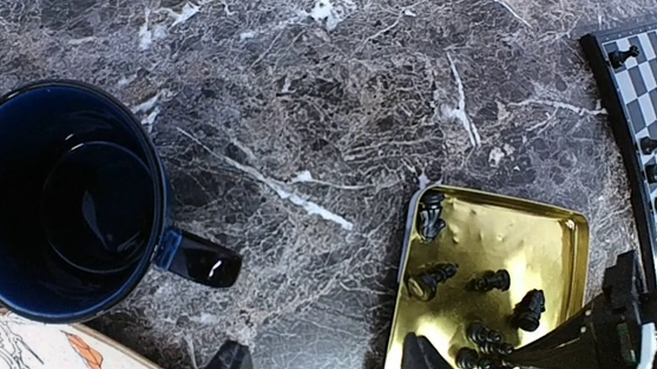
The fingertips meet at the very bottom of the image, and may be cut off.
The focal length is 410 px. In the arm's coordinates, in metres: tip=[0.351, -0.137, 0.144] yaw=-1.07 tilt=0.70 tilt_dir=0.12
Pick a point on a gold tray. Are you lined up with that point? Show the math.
Gold tray: at (536, 241)
Going straight down, the gripper lands at: (256, 290)
Offset right in the image ≈ 0.208 m
Offset up in the image ≈ 0.017 m
Image right, in the arm's axes = (cos(yaw), sin(yaw)) = (cos(-1.07), sin(-1.07)) = (0.480, -0.877)
Image up, in the arm's axes = (-sin(yaw), cos(yaw)) = (0.877, 0.480)
Move = offset right × image right + offset up × image up = 0.208 × (0.480, -0.877) + 0.017 × (0.877, 0.480) = (0.115, -0.174) m
New position = tip + move = (0.351, -0.137) + (0.115, -0.174) = (0.466, -0.311) m
Distance to move = √(0.115² + (-0.174)²) = 0.209 m
Lined up (within 0.02 m)? 0.209 ≥ 0.02, so no
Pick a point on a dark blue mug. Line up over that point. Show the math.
Dark blue mug: at (61, 191)
Going straight down, the gripper lands at: (256, 290)
Offset right in the image ≈ -0.111 m
Offset up in the image ≈ 0.051 m
Image right, in the arm's axes = (cos(yaw), sin(yaw)) = (cos(-1.07), sin(-1.07)) = (0.480, -0.877)
Image up, in the arm's axes = (-sin(yaw), cos(yaw)) = (0.877, 0.480)
Move = offset right × image right + offset up × image up = -0.111 × (0.480, -0.877) + 0.051 × (0.877, 0.480) = (-0.009, 0.122) m
New position = tip + move = (0.351, -0.137) + (-0.009, 0.122) = (0.342, -0.015) m
Distance to move = √((-0.009)² + 0.122²) = 0.122 m
Lined up before moving (within 0.02 m)? 0.122 ≥ 0.02, so no
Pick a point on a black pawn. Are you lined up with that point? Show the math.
Black pawn: at (617, 58)
Going straight down, the gripper lands at: (256, 290)
Offset right in the image ≈ 0.338 m
Offset up in the image ≈ 0.180 m
Image right, in the arm's axes = (cos(yaw), sin(yaw)) = (cos(-1.07), sin(-1.07)) = (0.480, -0.877)
Image up, in the arm's axes = (-sin(yaw), cos(yaw)) = (0.877, 0.480)
Move = offset right × image right + offset up × image up = 0.338 × (0.480, -0.877) + 0.180 × (0.877, 0.480) = (0.320, -0.210) m
New position = tip + move = (0.351, -0.137) + (0.320, -0.210) = (0.671, -0.347) m
Distance to move = √(0.320² + (-0.210)²) = 0.383 m
Lined up (within 0.02 m)? 0.383 ≥ 0.02, so no
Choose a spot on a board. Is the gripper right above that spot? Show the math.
Board: at (646, 94)
Going straight down, the gripper lands at: (256, 290)
Offset right in the image ≈ 0.400 m
Offset up in the image ≈ 0.152 m
Image right, in the arm's axes = (cos(yaw), sin(yaw)) = (cos(-1.07), sin(-1.07)) = (0.480, -0.877)
Image up, in the arm's axes = (-sin(yaw), cos(yaw)) = (0.877, 0.480)
Move = offset right × image right + offset up × image up = 0.400 × (0.480, -0.877) + 0.152 × (0.877, 0.480) = (0.325, -0.278) m
New position = tip + move = (0.351, -0.137) + (0.325, -0.278) = (0.676, -0.415) m
Distance to move = √(0.325² + (-0.278)²) = 0.428 m
Lined up (within 0.02 m)? 0.428 ≥ 0.02, so no
